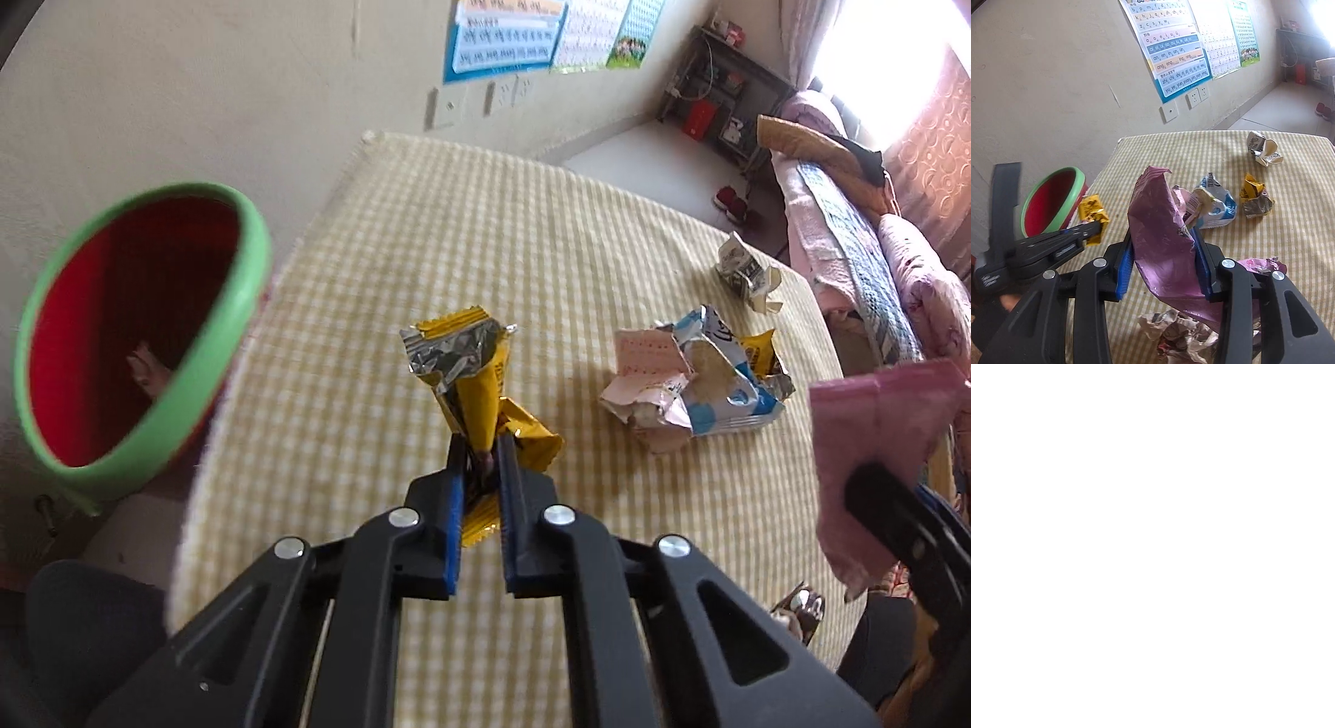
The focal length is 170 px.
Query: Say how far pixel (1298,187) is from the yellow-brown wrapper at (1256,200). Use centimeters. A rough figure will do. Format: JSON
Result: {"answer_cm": 10}
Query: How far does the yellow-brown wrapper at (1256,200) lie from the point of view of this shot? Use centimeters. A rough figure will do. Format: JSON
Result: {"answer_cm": 20}
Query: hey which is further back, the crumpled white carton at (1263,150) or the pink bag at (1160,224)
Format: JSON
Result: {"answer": "crumpled white carton"}
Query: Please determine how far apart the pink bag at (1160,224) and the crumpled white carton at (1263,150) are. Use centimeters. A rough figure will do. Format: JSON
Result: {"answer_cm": 22}
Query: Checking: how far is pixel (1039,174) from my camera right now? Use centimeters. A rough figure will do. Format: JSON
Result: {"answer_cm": 55}
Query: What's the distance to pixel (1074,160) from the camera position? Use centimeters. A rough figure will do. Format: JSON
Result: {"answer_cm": 62}
